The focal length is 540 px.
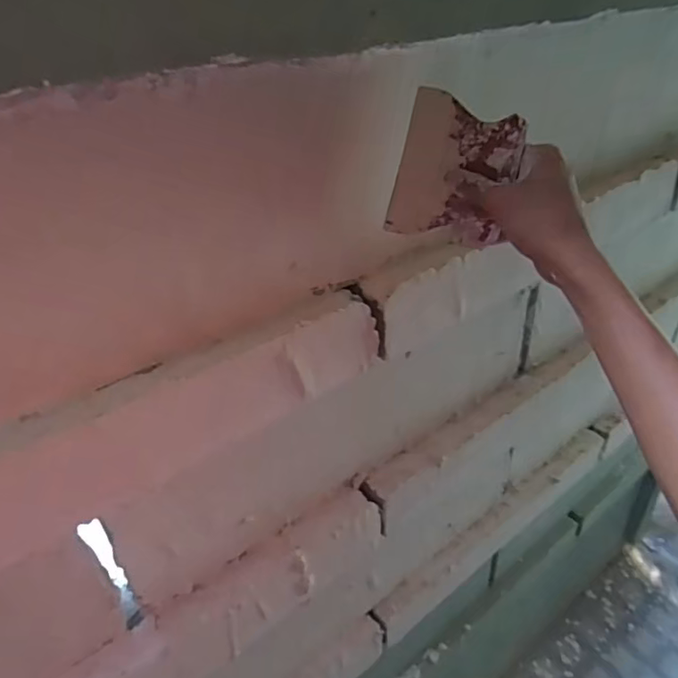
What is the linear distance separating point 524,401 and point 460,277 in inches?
12.56

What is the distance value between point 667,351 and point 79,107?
15.41 inches

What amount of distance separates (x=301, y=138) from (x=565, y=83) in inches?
13.12

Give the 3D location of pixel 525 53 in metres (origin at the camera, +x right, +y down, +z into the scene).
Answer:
(0.185, -0.282, 0.535)

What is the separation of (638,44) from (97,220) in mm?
667

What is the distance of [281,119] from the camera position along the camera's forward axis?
16.26 inches

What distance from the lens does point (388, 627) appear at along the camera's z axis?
82.9cm

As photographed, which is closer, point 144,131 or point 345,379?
point 144,131

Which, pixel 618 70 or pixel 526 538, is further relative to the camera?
pixel 526 538

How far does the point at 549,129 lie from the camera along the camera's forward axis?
0.60 m

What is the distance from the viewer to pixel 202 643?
0.55 m

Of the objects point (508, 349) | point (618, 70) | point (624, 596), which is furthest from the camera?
point (624, 596)

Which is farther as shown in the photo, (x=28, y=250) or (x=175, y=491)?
(x=175, y=491)

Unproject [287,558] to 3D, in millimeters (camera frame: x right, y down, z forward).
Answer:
(-56, 238, 587)

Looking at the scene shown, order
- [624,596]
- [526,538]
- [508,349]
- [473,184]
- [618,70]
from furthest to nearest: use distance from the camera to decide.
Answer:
1. [624,596]
2. [526,538]
3. [508,349]
4. [618,70]
5. [473,184]

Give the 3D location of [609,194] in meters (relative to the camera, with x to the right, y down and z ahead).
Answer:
(0.342, -0.183, 0.684)

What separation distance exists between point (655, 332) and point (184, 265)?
330 mm

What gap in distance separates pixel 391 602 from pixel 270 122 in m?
0.73

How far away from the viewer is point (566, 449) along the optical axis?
1.09 metres

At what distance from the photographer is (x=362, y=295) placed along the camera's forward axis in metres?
0.53

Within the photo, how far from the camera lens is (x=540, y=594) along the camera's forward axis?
1517 millimetres

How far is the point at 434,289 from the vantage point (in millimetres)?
545

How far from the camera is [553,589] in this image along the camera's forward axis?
1559 millimetres
